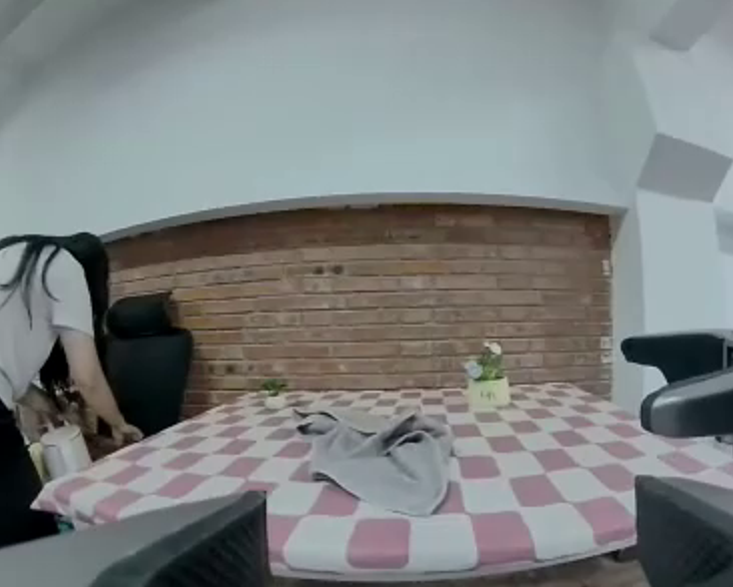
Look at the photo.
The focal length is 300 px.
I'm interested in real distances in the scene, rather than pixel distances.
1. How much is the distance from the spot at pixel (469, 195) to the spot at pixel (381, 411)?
75.2 cm
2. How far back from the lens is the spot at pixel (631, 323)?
80.4 cm
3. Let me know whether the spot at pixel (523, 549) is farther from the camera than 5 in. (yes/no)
yes
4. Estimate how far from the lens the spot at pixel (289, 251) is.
120.3 cm
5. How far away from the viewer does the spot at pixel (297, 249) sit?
119.7 cm
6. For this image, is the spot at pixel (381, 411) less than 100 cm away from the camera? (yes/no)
yes
